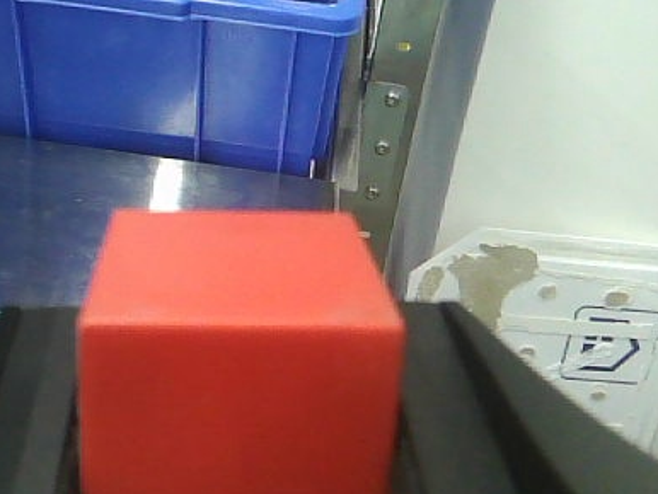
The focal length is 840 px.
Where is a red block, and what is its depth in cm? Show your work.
Position in the image: (241, 333)
Edge pixels: (79, 390), (396, 390)
Apparent size = 396 - 79 = 317 px
Physical size ≈ 3.2 cm
Distance from the camera = focal length · physical size / apparent size = 840 · 3.2 / 317 = 8.5 cm
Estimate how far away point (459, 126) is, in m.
0.848
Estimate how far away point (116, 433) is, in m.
0.086
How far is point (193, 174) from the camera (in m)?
0.627
